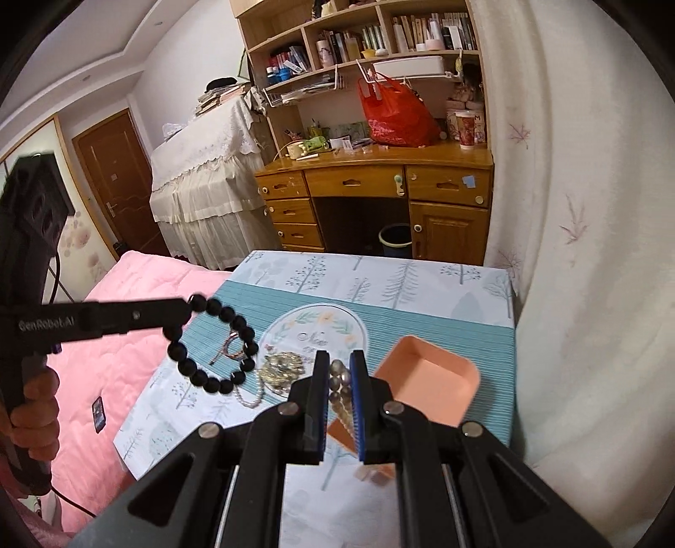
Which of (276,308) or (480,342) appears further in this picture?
(276,308)

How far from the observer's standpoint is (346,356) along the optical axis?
403 mm

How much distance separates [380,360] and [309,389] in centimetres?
31.1

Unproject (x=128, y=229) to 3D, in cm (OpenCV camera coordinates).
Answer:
(-266.9, -76.9, 239.4)

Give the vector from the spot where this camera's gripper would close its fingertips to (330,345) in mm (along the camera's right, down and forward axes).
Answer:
(-15, 57, 297)

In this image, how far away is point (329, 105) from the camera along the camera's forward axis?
131.1 centimetres

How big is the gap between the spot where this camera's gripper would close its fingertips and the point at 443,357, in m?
0.251

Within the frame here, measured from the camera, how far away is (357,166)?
1.003 metres

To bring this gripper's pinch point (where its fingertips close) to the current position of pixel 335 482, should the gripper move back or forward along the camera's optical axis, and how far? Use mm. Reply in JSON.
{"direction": "forward", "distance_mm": 130}

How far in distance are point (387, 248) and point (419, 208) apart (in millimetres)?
387

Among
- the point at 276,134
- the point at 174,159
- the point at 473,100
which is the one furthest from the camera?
the point at 174,159

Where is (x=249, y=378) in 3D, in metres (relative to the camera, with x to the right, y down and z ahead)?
(-0.154, 0.153, 0.409)

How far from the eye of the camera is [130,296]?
1.032m

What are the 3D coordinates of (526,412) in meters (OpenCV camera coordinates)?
(0.249, 0.163, 0.246)

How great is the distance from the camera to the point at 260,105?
1.141 m

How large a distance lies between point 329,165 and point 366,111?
32.6 cm

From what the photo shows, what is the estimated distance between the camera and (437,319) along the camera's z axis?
16.24 inches

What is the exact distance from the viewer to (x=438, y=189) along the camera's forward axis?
2.966 ft

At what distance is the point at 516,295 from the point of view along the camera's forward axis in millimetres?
462

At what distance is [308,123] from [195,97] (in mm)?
1296

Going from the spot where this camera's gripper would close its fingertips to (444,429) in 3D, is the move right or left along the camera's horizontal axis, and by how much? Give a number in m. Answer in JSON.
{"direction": "right", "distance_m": 0.033}

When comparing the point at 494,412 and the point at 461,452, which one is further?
the point at 494,412

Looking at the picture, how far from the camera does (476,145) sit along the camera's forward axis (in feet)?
2.978

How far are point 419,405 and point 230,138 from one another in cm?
158.9

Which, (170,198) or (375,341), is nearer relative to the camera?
(375,341)

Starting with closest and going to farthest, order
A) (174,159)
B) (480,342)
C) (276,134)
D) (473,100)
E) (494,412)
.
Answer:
(494,412), (480,342), (473,100), (276,134), (174,159)

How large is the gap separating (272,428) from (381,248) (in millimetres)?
1634
